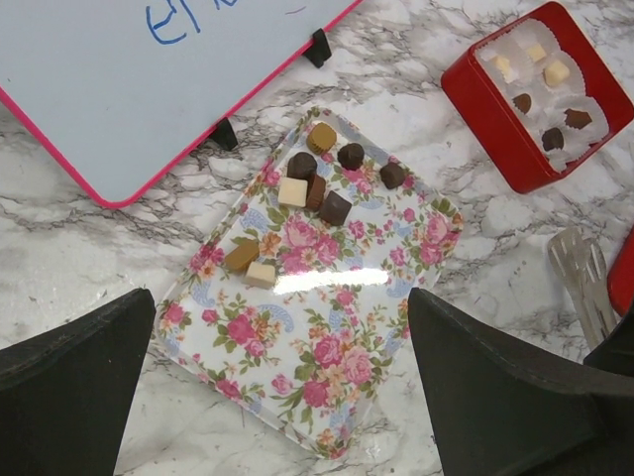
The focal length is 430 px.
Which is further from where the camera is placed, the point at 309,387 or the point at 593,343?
the point at 593,343

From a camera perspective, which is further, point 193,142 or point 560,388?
point 193,142

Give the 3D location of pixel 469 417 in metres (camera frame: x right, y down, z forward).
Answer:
(0.035, 0.041, 0.099)

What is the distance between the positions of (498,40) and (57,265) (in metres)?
0.556

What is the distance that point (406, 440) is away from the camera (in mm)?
420

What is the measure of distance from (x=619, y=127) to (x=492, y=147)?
0.581 feet

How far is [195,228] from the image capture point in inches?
15.78

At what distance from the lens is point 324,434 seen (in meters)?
0.393

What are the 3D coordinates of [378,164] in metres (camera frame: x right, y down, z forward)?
(0.068, -0.081, 0.478)

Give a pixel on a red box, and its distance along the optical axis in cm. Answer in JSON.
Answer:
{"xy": [483, 130], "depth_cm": 52.2}

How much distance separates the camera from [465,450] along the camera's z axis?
0.330 ft

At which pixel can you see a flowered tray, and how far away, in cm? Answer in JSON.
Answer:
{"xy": [313, 368], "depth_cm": 40.4}

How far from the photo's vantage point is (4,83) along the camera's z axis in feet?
0.874

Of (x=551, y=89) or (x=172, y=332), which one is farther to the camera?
(x=551, y=89)

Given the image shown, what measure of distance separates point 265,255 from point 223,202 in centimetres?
6.6

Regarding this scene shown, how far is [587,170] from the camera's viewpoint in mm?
588

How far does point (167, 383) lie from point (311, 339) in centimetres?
13.5

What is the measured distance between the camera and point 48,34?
0.902 feet

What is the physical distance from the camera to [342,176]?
0.460 meters
